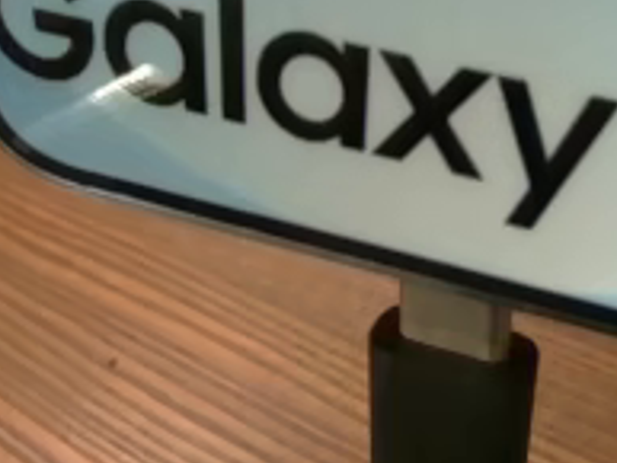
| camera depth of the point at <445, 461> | 8.5cm |
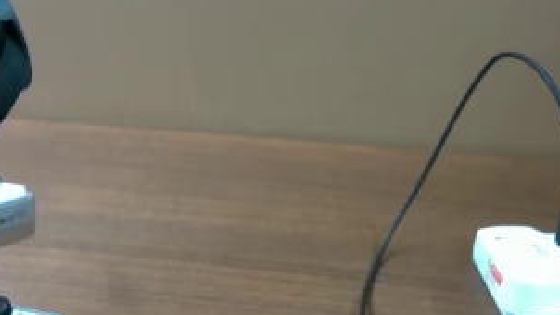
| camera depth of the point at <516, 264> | 35.1cm |
